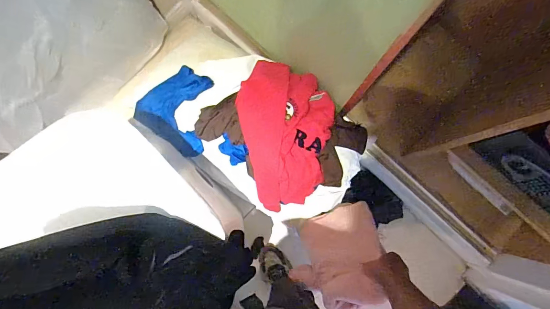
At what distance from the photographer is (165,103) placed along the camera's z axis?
1.03m

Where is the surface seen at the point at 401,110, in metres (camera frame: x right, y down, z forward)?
(0.383, -0.134, 0.992)

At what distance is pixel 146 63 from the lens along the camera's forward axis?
4.318 feet

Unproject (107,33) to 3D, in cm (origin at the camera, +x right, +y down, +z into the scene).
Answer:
(-54.2, -39.2, 106.1)

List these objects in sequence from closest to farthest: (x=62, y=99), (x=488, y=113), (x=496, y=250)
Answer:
(x=488, y=113), (x=496, y=250), (x=62, y=99)

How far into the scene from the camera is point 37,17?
2.897 ft

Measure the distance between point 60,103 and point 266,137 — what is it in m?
0.74

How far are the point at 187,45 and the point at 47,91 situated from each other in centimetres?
47.2

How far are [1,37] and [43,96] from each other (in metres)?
0.23

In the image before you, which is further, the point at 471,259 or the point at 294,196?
the point at 471,259

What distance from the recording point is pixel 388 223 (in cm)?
117.9

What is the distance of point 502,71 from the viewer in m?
0.74

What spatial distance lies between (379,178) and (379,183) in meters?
0.04

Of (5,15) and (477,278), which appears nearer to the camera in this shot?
(5,15)

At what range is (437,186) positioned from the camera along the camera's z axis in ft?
3.33

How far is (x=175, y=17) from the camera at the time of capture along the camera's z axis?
127.5 cm

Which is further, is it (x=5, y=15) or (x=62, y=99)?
(x=62, y=99)

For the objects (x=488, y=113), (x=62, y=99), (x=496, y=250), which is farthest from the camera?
(x=62, y=99)

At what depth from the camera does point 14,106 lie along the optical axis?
0.97 meters

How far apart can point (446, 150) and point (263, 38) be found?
665 millimetres

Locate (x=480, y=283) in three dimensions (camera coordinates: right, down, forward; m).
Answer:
(0.645, 0.404, 1.026)

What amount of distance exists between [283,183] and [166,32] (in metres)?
0.81

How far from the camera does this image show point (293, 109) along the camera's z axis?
0.90m
